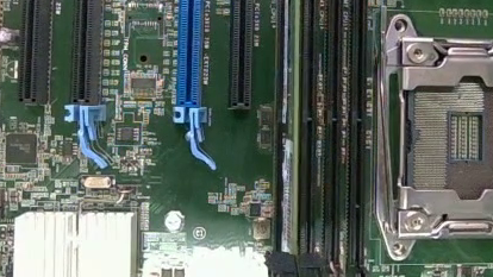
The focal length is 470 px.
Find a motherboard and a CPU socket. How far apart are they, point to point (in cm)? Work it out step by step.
Motherboard: pixel (207, 37), depth ≈ 19.5 cm
CPU socket: pixel (467, 152), depth ≈ 19.9 cm
Gap in the image plane ≈ 12.0 cm
Depth gap = 19.9 − 19.5 = 0.4 cm
Straight-line distance = √(gap in the image plane² + depth gap²) = √(12.0² + 0.4²) = 12.0 cm
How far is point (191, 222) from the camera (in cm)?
19.2
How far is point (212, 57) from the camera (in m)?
0.195
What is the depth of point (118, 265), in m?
0.181
